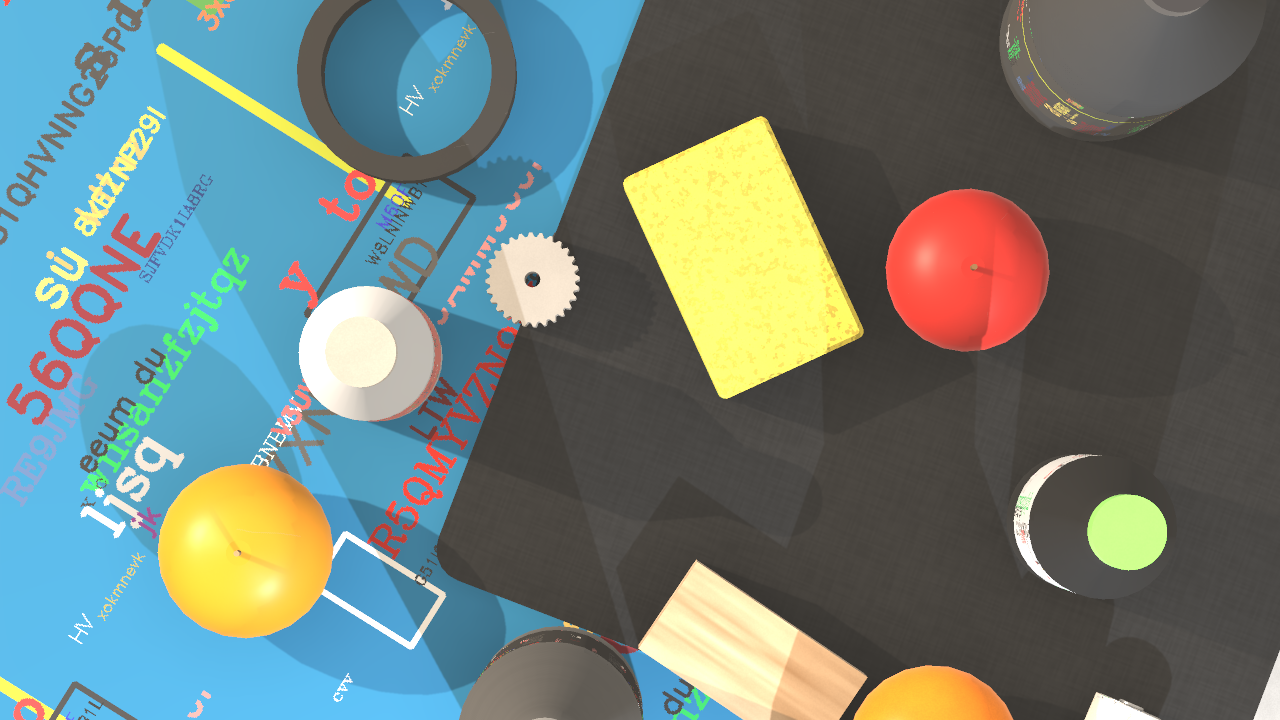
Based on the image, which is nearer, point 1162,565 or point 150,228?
point 1162,565

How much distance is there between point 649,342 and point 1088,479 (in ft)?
0.82

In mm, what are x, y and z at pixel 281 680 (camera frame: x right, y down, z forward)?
(-161, 144, 2013)

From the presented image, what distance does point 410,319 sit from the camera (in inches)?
75.65

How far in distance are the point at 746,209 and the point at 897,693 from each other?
0.732 ft

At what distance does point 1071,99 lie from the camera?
186.8cm

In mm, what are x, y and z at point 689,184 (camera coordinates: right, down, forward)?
(22, -77, 1980)

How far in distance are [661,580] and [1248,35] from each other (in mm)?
402

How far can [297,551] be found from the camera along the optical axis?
6.398ft

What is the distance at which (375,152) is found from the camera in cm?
199.3

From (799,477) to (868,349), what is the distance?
0.07 metres

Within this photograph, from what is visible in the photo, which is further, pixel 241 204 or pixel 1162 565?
pixel 241 204

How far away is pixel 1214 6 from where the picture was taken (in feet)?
5.70

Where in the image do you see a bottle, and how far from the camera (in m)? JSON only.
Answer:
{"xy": [370, 354], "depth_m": 1.890}

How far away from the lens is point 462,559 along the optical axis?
201.1cm

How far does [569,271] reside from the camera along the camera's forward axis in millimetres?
1990

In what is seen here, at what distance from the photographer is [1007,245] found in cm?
195.1
